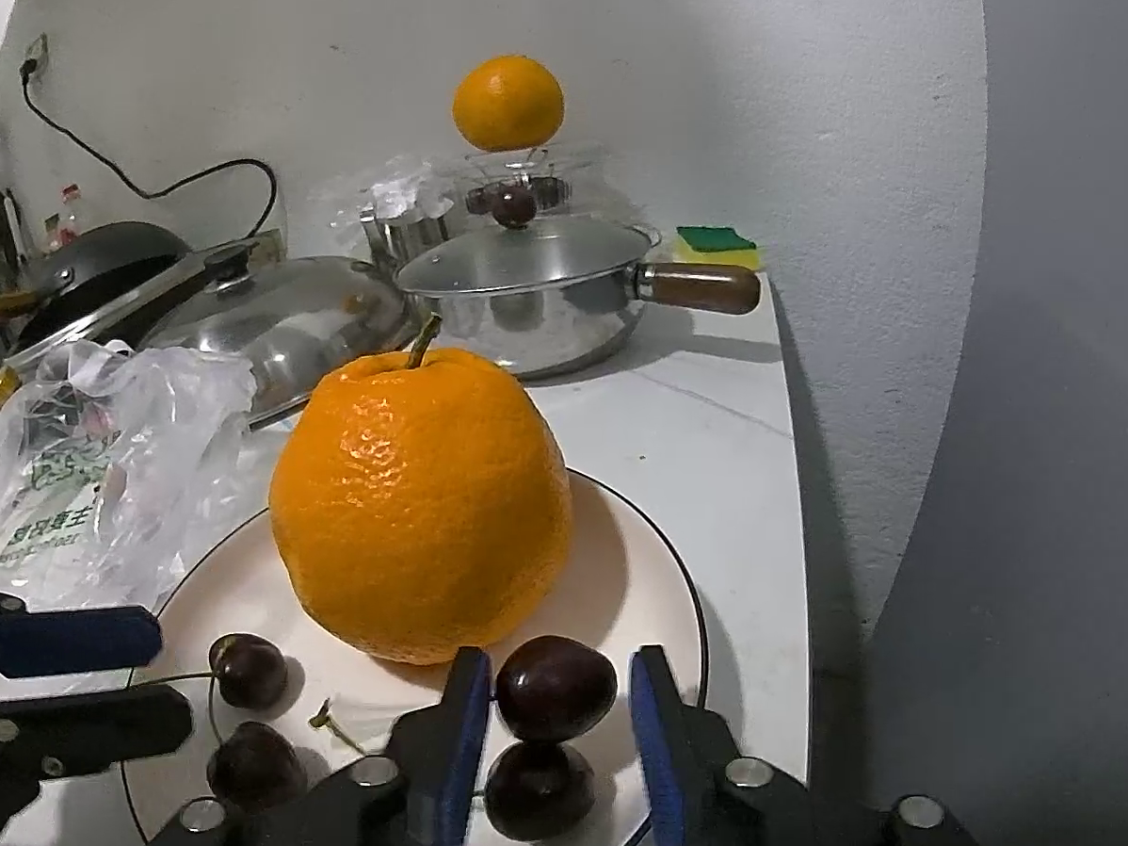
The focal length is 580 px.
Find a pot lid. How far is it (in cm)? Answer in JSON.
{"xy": [554, 252], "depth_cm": 34.4}
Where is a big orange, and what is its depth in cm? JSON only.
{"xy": [417, 495], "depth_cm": 13.3}
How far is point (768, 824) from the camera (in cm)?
6.6
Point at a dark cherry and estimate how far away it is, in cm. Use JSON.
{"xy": [554, 686], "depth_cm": 11.5}
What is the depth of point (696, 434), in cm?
28.7
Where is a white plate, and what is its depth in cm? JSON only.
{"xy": [621, 597], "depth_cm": 18.8}
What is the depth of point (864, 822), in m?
0.069
